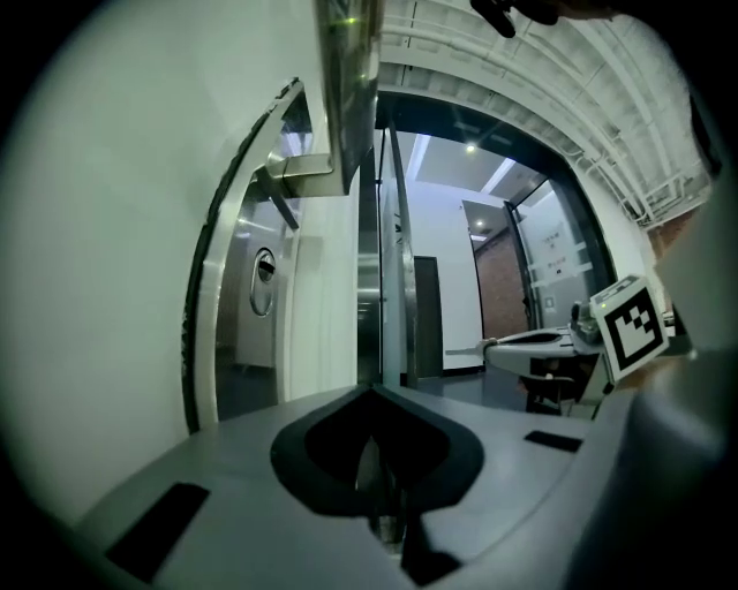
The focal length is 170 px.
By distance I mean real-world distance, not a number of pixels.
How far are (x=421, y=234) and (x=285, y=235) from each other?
385.9cm

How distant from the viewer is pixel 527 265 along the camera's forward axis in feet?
4.576

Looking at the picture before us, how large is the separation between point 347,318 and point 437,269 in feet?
11.614

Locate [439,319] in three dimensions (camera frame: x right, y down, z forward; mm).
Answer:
(1387, 475, 3146)

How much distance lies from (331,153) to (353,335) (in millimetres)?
192

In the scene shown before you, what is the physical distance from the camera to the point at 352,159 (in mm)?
87

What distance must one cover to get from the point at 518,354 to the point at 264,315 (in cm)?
21.9

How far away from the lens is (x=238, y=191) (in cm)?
6.4

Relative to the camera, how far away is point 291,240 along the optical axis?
12.4cm

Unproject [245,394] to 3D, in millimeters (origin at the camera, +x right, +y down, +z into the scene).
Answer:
(-60, 49, 68)

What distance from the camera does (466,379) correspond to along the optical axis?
2564 mm

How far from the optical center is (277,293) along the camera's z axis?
107mm

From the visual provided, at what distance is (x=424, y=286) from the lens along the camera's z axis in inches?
129.34

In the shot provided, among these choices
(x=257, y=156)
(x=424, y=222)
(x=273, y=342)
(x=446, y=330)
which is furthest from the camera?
(x=424, y=222)

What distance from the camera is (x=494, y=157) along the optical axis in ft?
8.986

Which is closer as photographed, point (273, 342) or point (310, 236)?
point (273, 342)

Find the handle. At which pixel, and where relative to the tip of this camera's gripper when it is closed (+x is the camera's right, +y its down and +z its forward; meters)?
(290, 174), offset (-0.055, -0.128, -0.020)

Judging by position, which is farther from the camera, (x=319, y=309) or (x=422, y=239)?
(x=422, y=239)
